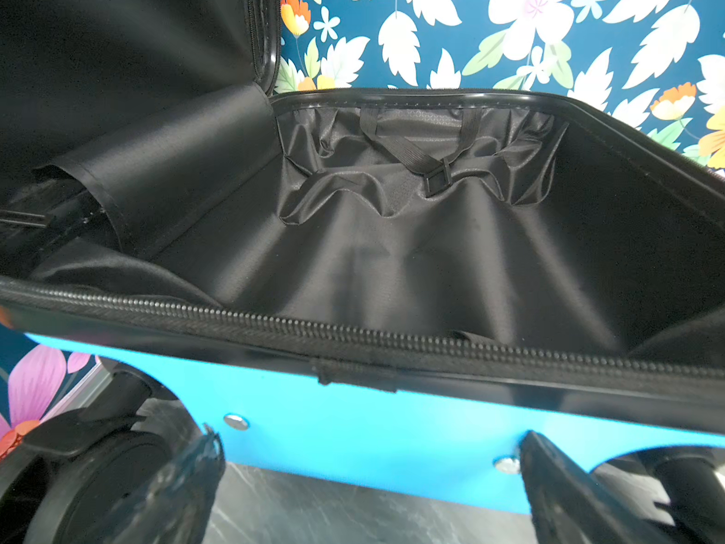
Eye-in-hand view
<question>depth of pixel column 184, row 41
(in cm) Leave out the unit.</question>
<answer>23.8</answer>
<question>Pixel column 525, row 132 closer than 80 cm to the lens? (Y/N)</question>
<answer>Y</answer>
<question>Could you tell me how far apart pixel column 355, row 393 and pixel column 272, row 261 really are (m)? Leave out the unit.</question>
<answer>0.195</answer>
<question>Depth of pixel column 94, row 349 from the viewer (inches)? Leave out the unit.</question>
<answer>4.3</answer>
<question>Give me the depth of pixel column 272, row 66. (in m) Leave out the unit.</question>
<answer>0.350</answer>
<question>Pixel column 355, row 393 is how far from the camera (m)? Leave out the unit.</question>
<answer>0.094</answer>
